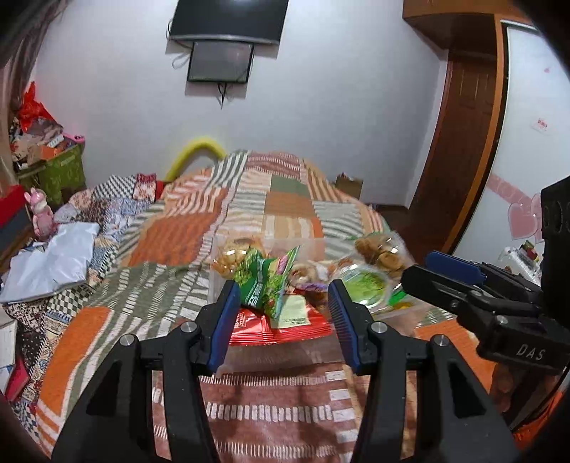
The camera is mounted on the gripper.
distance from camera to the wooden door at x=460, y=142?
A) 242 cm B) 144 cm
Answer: B
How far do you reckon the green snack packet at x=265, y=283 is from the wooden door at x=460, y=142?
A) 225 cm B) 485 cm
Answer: A
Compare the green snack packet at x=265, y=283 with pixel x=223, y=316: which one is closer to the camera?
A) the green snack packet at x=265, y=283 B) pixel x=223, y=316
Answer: B
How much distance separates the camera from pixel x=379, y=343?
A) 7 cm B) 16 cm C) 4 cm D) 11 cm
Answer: A
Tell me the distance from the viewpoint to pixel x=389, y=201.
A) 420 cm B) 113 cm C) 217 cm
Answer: C
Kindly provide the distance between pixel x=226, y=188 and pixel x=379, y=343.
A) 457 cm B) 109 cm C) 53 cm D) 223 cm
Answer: C
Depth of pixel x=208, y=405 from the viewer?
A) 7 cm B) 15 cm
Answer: B
